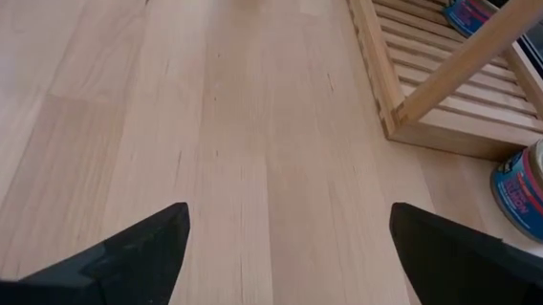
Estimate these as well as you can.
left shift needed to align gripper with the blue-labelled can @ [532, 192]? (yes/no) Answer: No.
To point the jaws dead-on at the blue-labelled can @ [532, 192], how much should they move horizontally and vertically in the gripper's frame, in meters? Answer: Right by 0.204 meters, down by 0.046 meters.
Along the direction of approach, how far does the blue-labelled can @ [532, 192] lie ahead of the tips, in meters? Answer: 0.124 meters.
